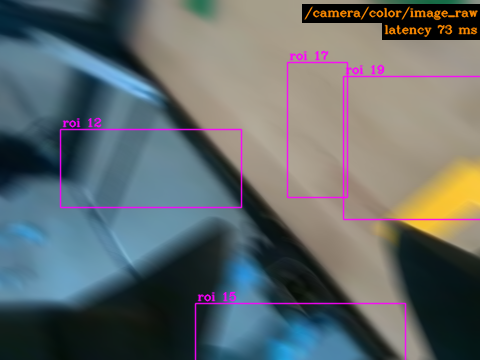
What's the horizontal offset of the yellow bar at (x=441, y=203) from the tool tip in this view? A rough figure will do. Estimate: 11 centimetres to the right.
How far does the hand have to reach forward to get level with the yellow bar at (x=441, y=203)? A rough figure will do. That'd be 13 centimetres.
